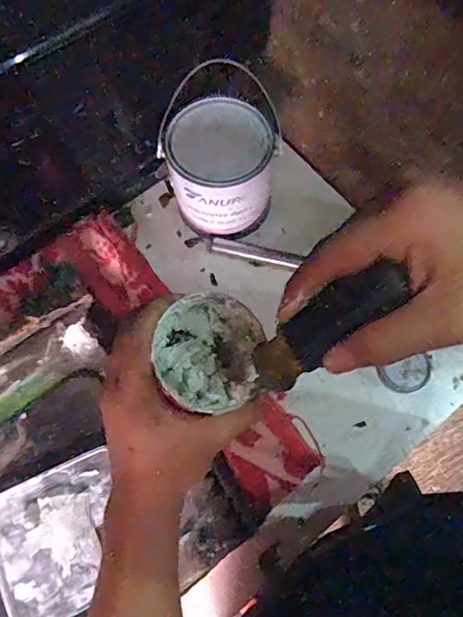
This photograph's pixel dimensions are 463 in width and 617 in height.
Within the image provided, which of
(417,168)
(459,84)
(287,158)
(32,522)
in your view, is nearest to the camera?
(459,84)

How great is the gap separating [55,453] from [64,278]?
257mm

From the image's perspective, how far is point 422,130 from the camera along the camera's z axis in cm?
61.5

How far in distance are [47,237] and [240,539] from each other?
49.7 centimetres

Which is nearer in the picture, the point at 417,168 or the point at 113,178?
the point at 417,168

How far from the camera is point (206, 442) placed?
0.323 m

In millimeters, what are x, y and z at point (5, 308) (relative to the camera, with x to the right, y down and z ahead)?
(-332, -1, 762)

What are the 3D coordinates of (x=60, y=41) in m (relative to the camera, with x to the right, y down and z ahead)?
(-0.237, -0.370, 0.714)

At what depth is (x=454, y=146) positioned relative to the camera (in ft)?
1.932

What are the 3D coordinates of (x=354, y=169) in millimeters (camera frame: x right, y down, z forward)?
(183, -207, 767)

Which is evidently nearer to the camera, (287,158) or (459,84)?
(459,84)

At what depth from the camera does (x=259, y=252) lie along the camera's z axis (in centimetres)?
77.4

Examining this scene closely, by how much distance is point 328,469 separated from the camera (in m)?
0.682

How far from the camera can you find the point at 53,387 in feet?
2.169

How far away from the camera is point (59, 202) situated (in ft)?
2.530

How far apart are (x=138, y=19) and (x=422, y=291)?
671 mm

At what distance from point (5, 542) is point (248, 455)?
0.983 ft

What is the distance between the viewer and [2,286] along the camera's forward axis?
0.763 metres

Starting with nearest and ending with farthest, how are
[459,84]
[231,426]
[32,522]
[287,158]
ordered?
[231,426] < [459,84] < [32,522] < [287,158]

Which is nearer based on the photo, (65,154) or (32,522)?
(32,522)

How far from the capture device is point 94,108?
2.486 ft

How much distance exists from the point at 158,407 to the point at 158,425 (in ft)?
0.037

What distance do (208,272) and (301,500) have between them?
1.143 feet
